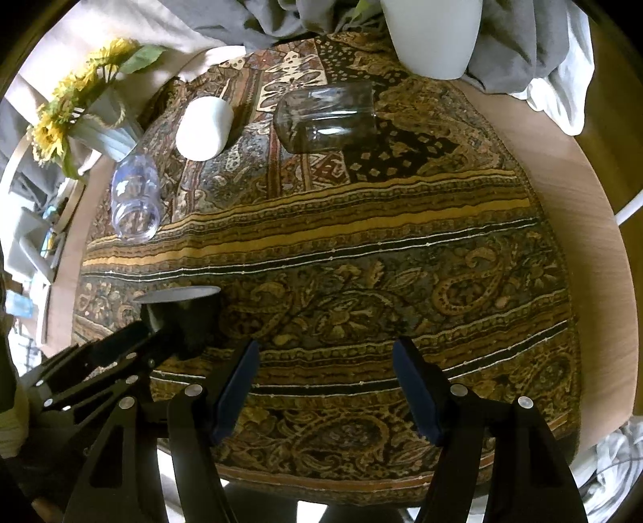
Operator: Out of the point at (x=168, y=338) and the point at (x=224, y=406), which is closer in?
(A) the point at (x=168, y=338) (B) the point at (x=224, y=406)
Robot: B
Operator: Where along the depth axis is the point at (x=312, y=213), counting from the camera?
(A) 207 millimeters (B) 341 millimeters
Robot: A
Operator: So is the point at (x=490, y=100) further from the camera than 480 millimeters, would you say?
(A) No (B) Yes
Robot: A
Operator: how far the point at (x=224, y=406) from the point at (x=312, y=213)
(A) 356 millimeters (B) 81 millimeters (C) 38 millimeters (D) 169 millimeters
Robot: D
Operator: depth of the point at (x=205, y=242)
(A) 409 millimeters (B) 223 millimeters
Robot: B
